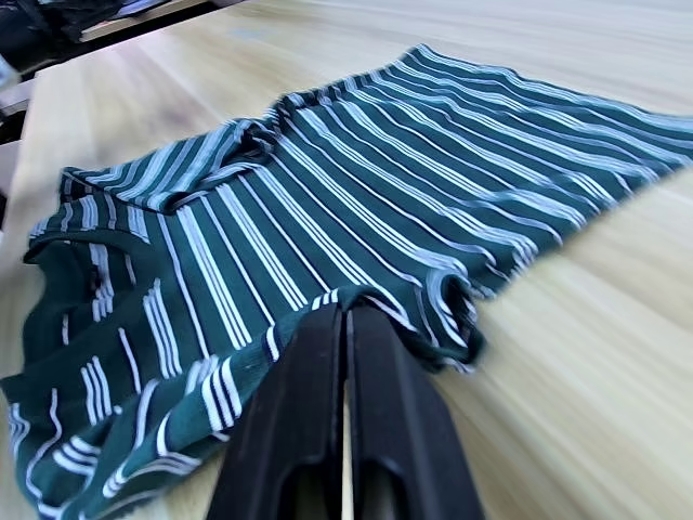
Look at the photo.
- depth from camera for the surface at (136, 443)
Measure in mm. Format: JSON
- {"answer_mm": 135}
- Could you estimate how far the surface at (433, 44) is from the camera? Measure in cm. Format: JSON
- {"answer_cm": 39.1}
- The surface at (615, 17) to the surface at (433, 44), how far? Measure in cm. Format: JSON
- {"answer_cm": 19.3}
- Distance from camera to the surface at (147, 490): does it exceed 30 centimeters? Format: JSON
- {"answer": false}
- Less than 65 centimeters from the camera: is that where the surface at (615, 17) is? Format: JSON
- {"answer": true}
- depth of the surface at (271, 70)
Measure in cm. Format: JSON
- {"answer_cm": 44.2}
